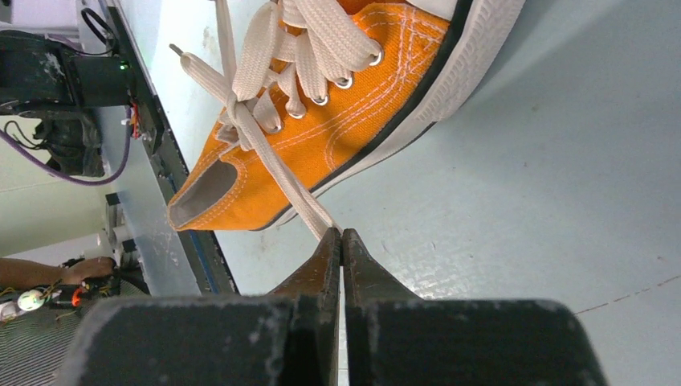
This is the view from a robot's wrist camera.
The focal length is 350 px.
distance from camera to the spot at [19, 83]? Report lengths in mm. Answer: 360 mm
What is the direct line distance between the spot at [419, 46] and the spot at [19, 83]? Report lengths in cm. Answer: 44.8 cm
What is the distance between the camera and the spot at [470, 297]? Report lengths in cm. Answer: 15.9 cm
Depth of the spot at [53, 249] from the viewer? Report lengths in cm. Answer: 179.4 cm
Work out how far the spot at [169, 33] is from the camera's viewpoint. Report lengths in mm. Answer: 348 mm
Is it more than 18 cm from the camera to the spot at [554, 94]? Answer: No
